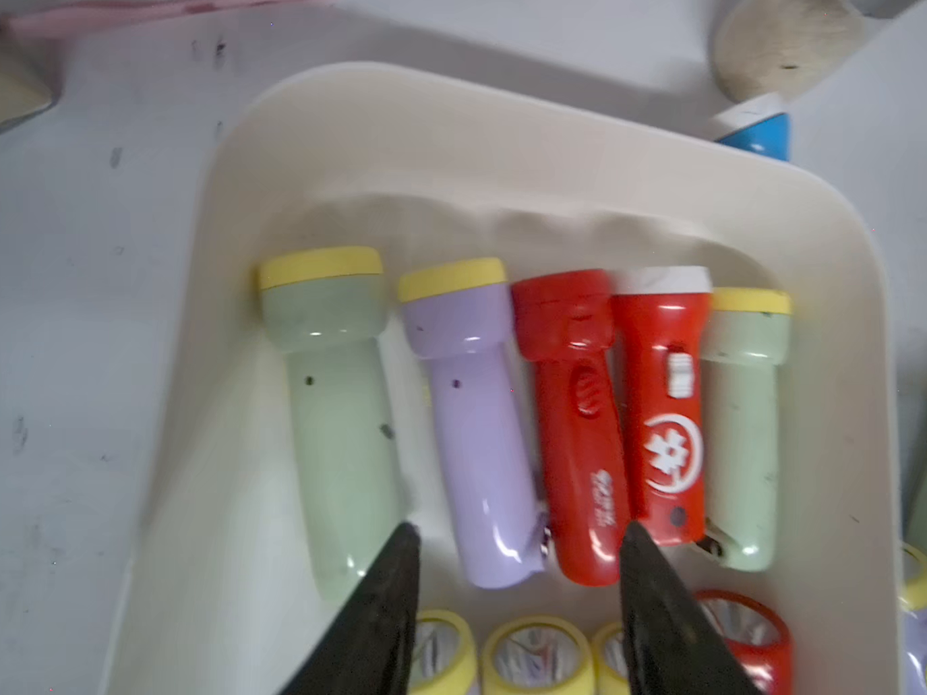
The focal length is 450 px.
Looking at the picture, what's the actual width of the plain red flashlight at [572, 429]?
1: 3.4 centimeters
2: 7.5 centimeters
1: 3.4 centimeters

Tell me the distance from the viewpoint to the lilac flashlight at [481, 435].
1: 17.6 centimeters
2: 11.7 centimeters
1: 17.6 centimeters

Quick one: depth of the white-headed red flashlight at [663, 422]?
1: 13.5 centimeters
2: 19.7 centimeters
2: 19.7 centimeters

